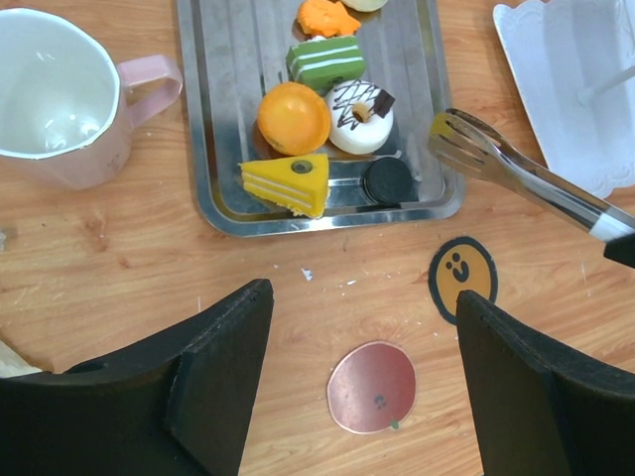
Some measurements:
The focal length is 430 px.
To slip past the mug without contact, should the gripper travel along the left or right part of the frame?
Right
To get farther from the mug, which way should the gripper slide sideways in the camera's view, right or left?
Right
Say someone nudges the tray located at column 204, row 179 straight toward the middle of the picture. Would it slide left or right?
Right
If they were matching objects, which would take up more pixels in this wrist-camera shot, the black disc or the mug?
The mug
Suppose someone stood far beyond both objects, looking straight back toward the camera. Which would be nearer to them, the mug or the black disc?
The black disc
